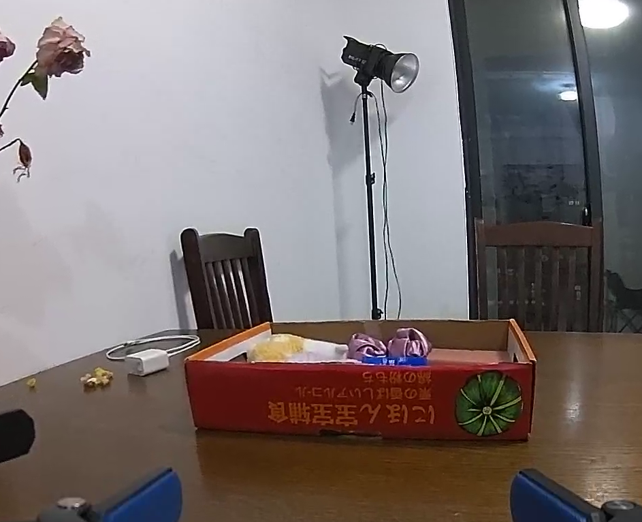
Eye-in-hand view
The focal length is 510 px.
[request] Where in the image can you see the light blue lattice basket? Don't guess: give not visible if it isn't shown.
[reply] not visible
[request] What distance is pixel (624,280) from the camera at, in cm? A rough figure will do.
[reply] 209
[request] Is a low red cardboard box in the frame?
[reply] Yes
